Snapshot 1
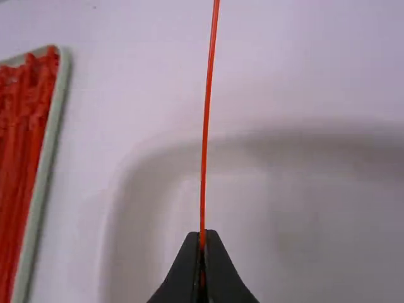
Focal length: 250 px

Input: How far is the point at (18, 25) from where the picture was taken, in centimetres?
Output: 35.5 centimeters
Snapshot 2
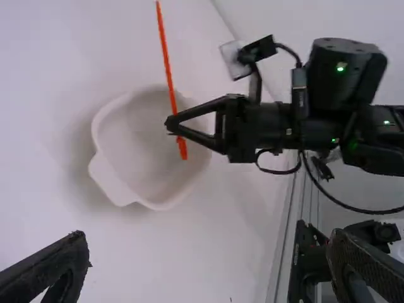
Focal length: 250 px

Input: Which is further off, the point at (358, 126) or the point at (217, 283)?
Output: The point at (217, 283)
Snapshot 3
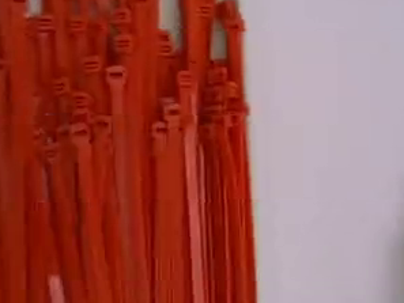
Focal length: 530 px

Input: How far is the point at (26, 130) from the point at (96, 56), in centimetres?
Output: 4.8 centimeters
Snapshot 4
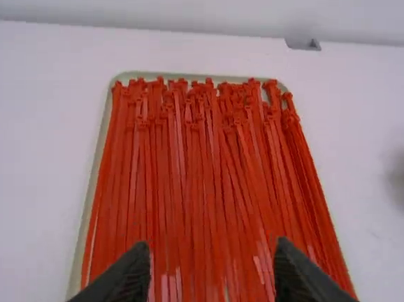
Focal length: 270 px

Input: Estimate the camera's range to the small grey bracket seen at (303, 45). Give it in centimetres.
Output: 51.8 centimeters
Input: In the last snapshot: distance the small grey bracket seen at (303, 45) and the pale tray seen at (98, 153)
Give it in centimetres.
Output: 42.5 centimeters
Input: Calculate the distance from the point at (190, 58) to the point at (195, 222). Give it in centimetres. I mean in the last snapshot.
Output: 28.4 centimeters
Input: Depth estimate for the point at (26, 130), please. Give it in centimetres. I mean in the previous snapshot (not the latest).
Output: 23.7 centimeters
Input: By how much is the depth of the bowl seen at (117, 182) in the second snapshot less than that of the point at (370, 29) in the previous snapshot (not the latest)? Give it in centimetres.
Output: 8.6 centimeters
